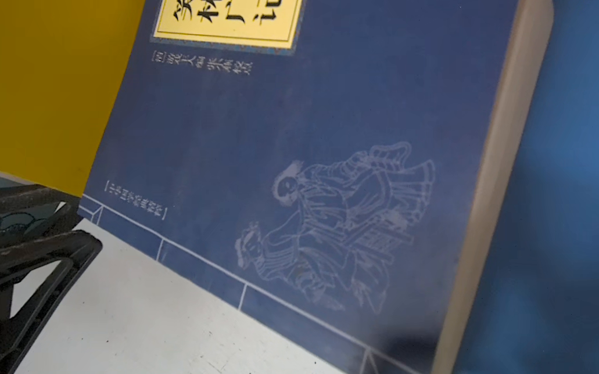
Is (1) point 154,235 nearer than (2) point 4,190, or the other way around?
(1) point 154,235

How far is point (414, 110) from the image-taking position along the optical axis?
4.09 inches

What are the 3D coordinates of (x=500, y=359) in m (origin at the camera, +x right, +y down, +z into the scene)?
(0.060, 0.048, 0.108)

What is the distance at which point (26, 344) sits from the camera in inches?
8.88

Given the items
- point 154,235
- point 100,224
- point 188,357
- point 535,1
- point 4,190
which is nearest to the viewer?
point 535,1

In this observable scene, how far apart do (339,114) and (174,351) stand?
13.10 inches

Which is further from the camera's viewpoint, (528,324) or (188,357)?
(188,357)

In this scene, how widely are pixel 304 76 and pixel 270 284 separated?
0.212 feet

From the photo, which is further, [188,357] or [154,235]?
[188,357]

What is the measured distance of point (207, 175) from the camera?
6.29 inches

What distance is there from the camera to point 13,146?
0.20m

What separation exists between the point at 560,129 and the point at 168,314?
0.38 m

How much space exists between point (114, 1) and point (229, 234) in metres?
0.13

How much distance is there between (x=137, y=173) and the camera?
0.19m

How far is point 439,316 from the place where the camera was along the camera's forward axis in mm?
94

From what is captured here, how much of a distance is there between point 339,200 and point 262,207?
0.102ft

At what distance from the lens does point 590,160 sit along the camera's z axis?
0.11 metres

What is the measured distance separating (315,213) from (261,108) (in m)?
0.04

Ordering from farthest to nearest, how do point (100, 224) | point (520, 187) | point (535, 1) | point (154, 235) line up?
point (100, 224), point (154, 235), point (520, 187), point (535, 1)

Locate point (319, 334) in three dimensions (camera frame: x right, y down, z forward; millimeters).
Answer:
(7, 40, 116)

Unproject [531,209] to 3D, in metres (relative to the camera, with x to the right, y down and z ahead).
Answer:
(0.075, 0.007, 0.114)

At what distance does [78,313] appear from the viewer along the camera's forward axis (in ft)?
1.61

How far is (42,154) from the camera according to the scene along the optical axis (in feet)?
0.67
